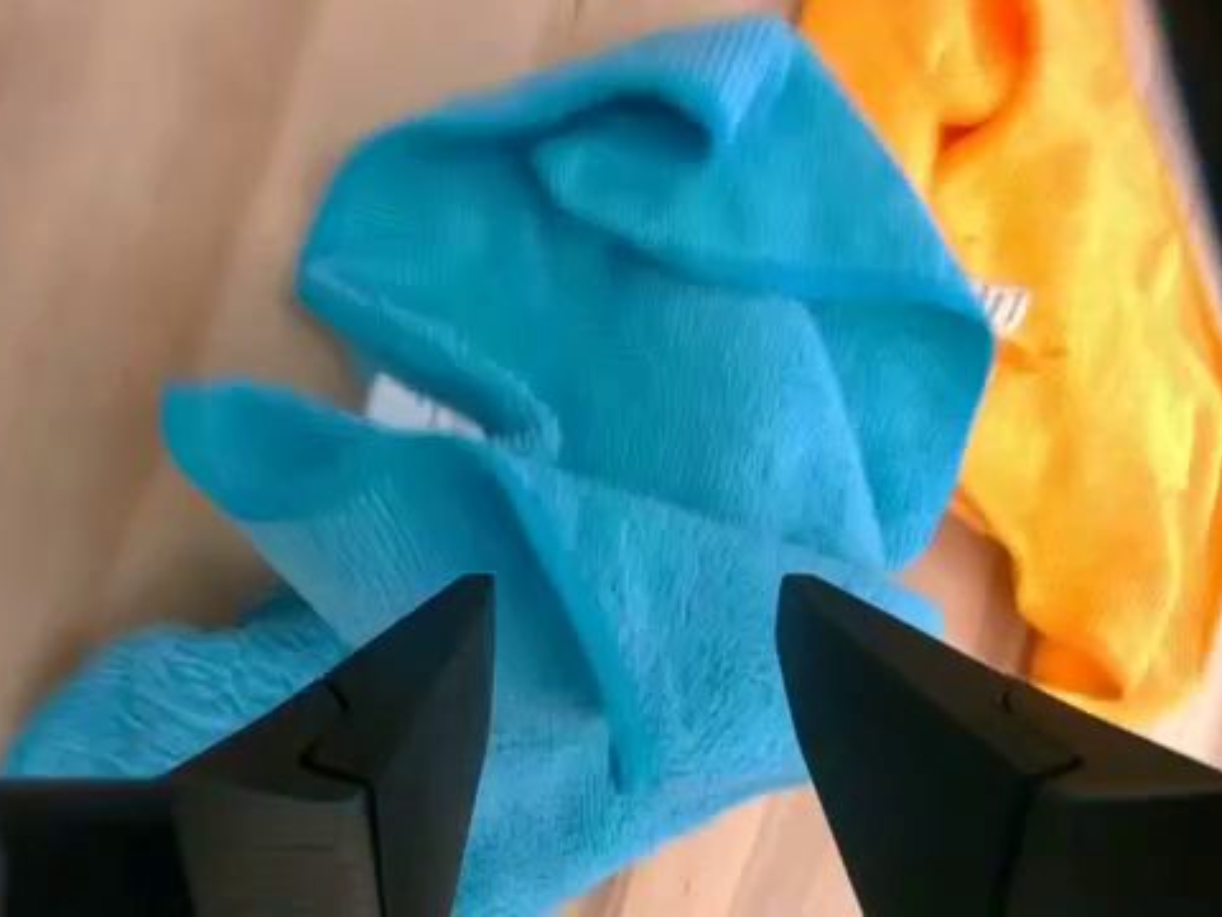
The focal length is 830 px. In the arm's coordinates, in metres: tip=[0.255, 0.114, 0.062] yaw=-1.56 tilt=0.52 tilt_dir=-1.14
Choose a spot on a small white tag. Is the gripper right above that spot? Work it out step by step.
Small white tag: at (400, 408)
Where the gripper would land: (455, 499)
Gap right in the picture ~ -0.012 m
Gap up in the picture ~ 0.020 m
Picture right, in the arm's axes = (cos(yaw), sin(yaw)) = (cos(-1.56), sin(-1.56)) = (0.011, -1.000)
Picture up, in the arm's axes = (-sin(yaw), cos(yaw)) = (1.000, 0.011)
Move = gap right * picture right + gap up * picture up = -0.012 * (0.011, -1.000) + 0.020 * (1.000, 0.011) = (0.020, 0.012) m
Target = tip + move = (0.255, 0.114) + (0.020, 0.012) = (0.275, 0.126) m
Length of the move = sqrt(0.020**2 + 0.012**2) = 0.023 m
Lined up (within 0.02 m)? 0.023 >= 0.02, so no
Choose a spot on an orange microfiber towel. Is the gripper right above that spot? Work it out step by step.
Orange microfiber towel: at (994, 87)
Where the gripper would land: (455, 499)
Gap right in the picture ~ 0.142 m
Gap up in the picture ~ 0.099 m
Picture right, in the arm's axes = (cos(yaw), sin(yaw)) = (cos(-1.56), sin(-1.56)) = (0.011, -1.000)
Picture up, in the arm's axes = (-sin(yaw), cos(yaw)) = (1.000, 0.011)
Move = gap right * picture right + gap up * picture up = 0.142 * (0.011, -1.000) + 0.099 * (1.000, 0.011) = (0.101, -0.141) m
Target = tip + move = (0.255, 0.114) + (0.101, -0.141) = (0.356, -0.027) m
Length of the move = sqrt(0.101**2 + (-0.141)**2) = 0.173 m
Lined up (within 0.02 m)? 0.173 >= 0.02, so no
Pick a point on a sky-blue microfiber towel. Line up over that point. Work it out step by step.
Sky-blue microfiber towel: at (625, 253)
Where the gripper would land: (455, 499)
Gap right in the picture ~ 0.036 m
Gap up in the picture ~ 0.053 m
Picture right, in the arm's axes = (cos(yaw), sin(yaw)) = (cos(-1.56), sin(-1.56)) = (0.011, -1.000)
Picture up, in the arm's axes = (-sin(yaw), cos(yaw)) = (1.000, 0.011)
Move = gap right * picture right + gap up * picture up = 0.036 * (0.011, -1.000) + 0.053 * (1.000, 0.011) = (0.053, -0.035) m
Target = tip + move = (0.255, 0.114) + (0.053, -0.035) = (0.308, 0.079) m
Length of the move = sqrt(0.053**2 + (-0.035)**2) = 0.064 m
Lined up before moving (within 0.02 m)? 0.064 >= 0.02, so no
